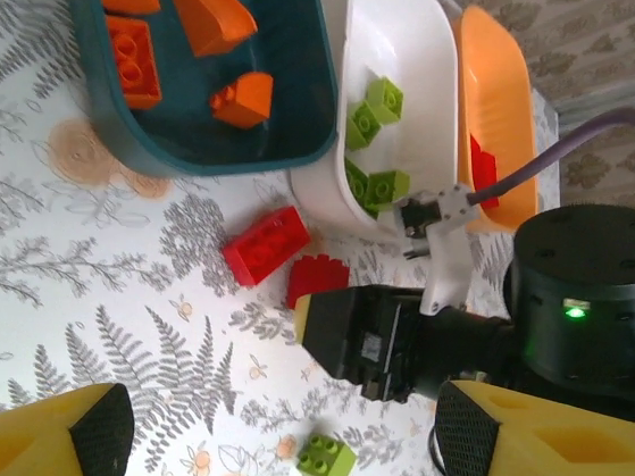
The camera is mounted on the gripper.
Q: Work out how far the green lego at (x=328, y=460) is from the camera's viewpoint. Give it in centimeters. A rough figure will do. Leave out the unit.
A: 32
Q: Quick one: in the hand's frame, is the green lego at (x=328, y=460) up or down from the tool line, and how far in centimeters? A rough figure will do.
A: down: 22
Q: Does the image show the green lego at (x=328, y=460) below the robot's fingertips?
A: yes
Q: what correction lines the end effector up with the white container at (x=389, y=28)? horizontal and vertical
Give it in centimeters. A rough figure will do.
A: right: 11, up: 7
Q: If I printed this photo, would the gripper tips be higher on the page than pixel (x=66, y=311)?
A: no
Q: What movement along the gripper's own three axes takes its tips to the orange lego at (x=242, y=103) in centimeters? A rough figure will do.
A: left: 2, up: 2, forward: 24
